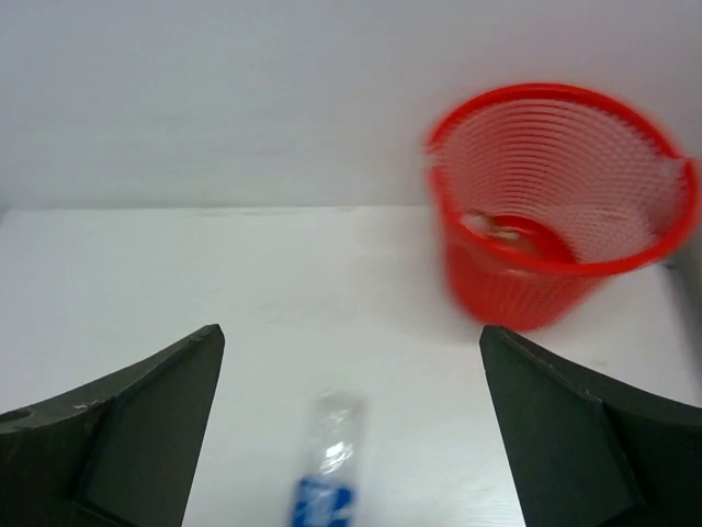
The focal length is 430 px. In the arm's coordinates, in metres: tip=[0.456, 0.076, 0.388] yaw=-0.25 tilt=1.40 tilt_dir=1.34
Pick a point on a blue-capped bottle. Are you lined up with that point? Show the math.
Blue-capped bottle: at (325, 493)
Where the gripper would land, going straight down: (397, 473)
Offset right in the image ≈ -0.071 m
Offset up in the image ≈ -0.023 m
Image right, in the arm's axes = (cos(yaw), sin(yaw)) = (cos(-0.25), sin(-0.25)) = (0.969, -0.247)
Image up, in the arm's axes = (-sin(yaw), cos(yaw)) = (0.247, 0.969)
Move = offset right * image right + offset up * image up = -0.071 * (0.969, -0.247) + (-0.023) * (0.247, 0.969) = (-0.074, -0.005) m
New position = tip + move = (0.456, 0.076) + (-0.074, -0.005) = (0.382, 0.071) m
Distance to move = sqrt((-0.074)^2 + (-0.005)^2) = 0.074 m
Lined up (within 0.02 m)? 0.074 >= 0.02, so no
